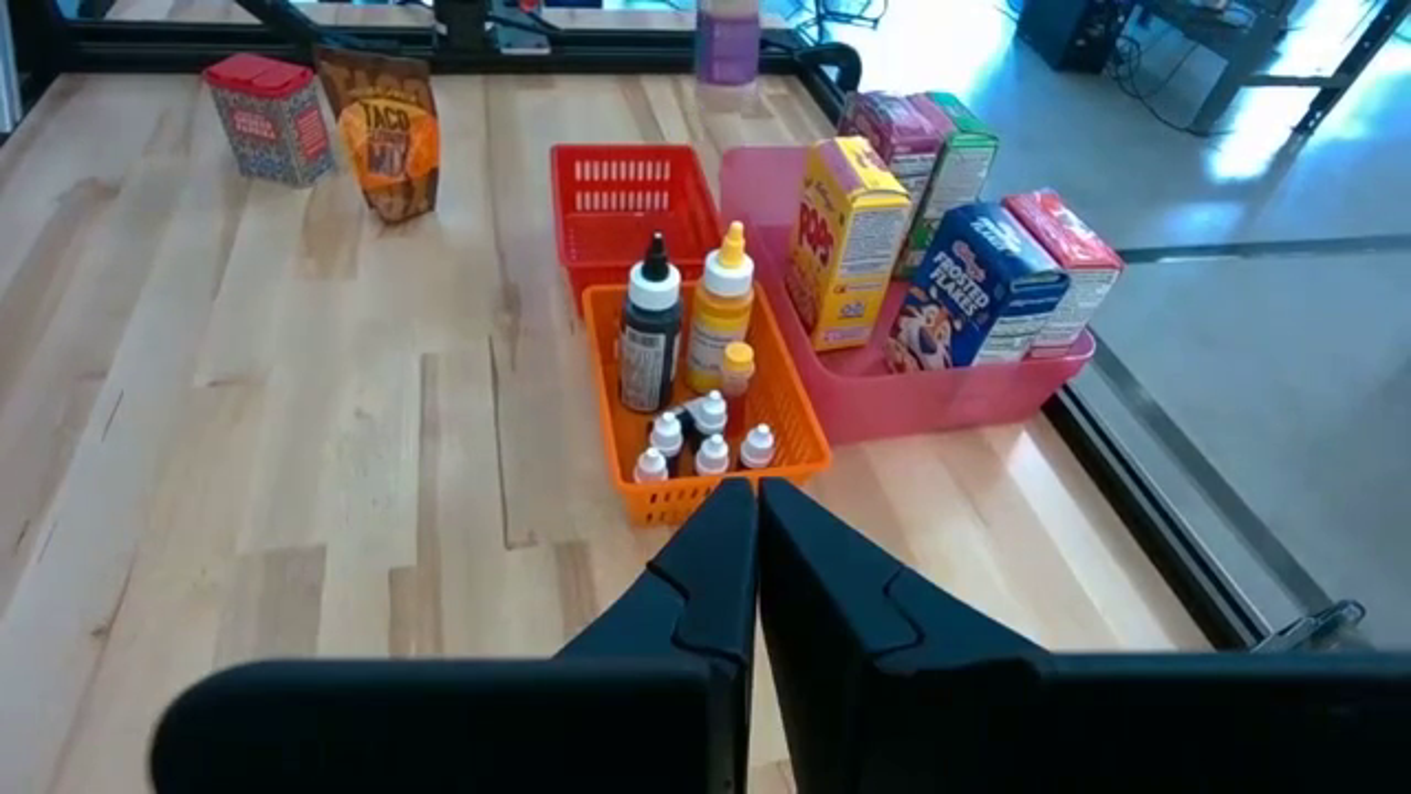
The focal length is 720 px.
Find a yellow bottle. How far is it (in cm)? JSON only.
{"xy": [722, 307], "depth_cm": 40.4}
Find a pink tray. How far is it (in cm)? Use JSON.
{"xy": [874, 404], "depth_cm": 42.2}
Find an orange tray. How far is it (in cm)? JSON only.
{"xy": [664, 503], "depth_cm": 37.2}
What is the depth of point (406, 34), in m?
0.736
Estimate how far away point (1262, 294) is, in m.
2.172
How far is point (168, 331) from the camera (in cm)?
45.0
